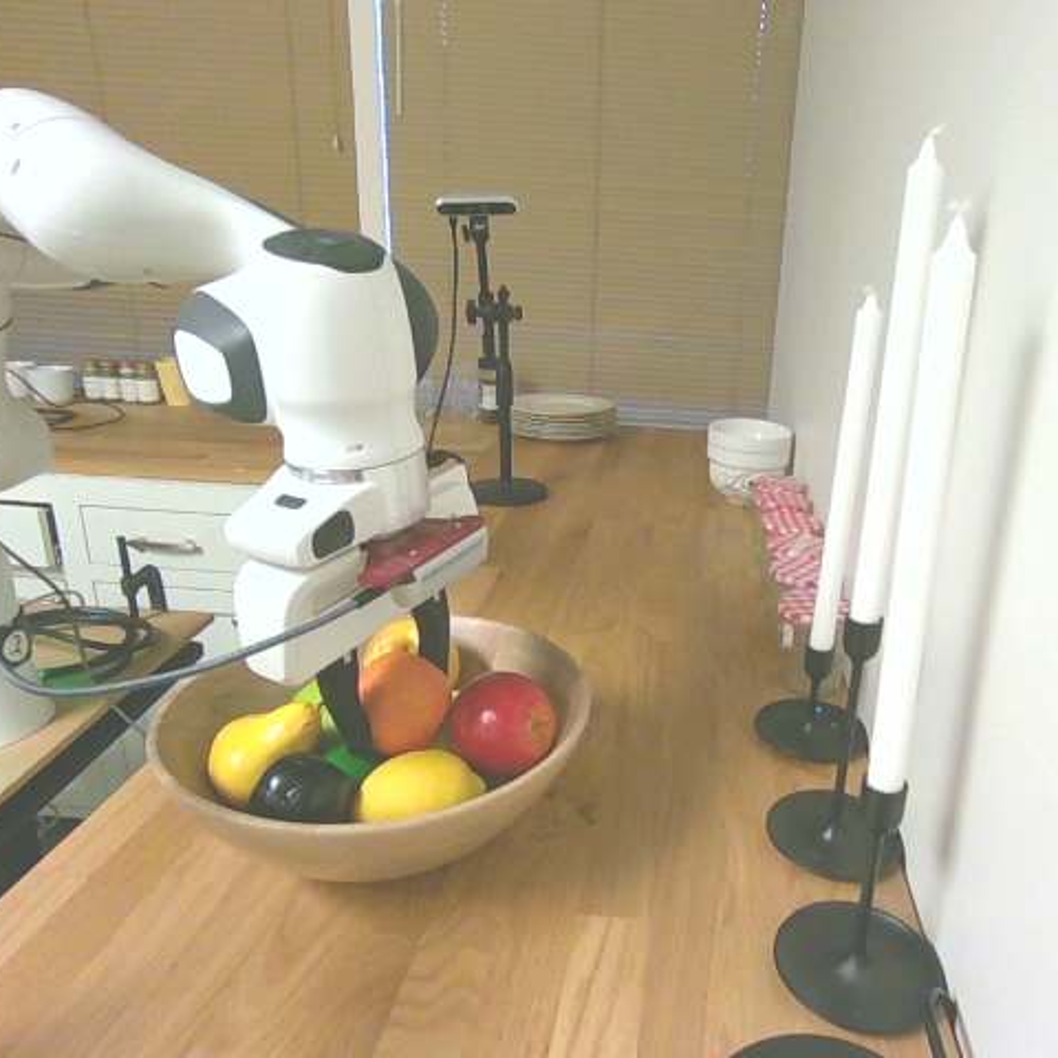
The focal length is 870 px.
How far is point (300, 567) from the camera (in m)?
0.510
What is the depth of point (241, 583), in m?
0.517
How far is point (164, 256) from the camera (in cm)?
66.9
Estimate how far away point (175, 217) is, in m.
0.655
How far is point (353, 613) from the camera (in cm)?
56.4
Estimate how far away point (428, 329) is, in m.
0.627
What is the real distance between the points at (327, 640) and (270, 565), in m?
0.064
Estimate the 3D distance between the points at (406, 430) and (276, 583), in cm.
12.0
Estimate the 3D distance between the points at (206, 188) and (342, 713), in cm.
41.5
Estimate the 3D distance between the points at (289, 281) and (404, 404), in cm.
9.5
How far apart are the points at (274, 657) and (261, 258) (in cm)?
23.1
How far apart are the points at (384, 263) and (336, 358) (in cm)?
6.4
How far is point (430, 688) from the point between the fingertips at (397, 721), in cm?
3.6
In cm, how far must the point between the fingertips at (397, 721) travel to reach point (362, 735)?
4.8
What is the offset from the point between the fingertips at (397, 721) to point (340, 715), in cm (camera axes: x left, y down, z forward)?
2.4, -1.7, -5.4
